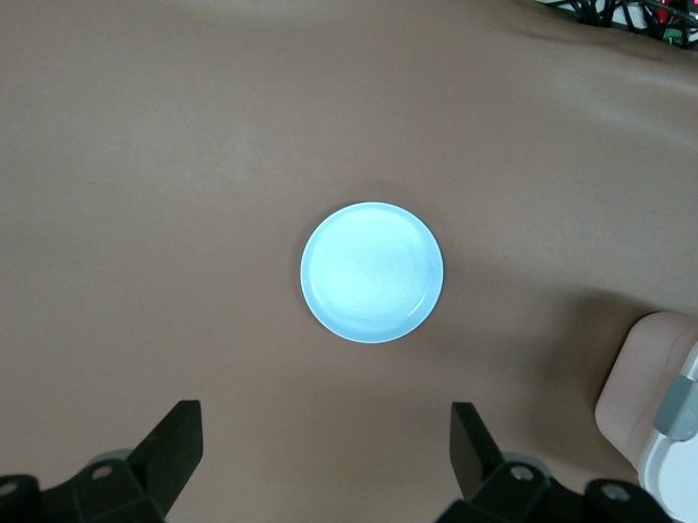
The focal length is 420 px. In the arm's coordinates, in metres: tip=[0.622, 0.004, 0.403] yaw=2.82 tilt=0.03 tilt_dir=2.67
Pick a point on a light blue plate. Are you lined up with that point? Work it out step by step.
Light blue plate: pixel (372, 264)
Where the gripper would land: (336, 285)
Gap right in the image ≈ 0.048 m
Gap up in the image ≈ 0.028 m
Image right, in the arm's axes = (cos(yaw), sin(yaw)) = (cos(2.82), sin(2.82)) = (-0.949, 0.316)
Image up, in the arm's axes = (-sin(yaw), cos(yaw)) = (-0.316, -0.949)
Move = gap right × image right + gap up × image up = 0.048 × (-0.949, 0.316) + 0.028 × (-0.316, -0.949) = (-0.054, -0.011) m
Target = tip + move = (0.622, 0.004) + (-0.054, -0.011) = (0.568, -0.007) m
Length of the move = √((-0.054)² + (-0.011)²) = 0.055 m
Lined up (within 0.02 m)? 0.055 ≥ 0.02, so no
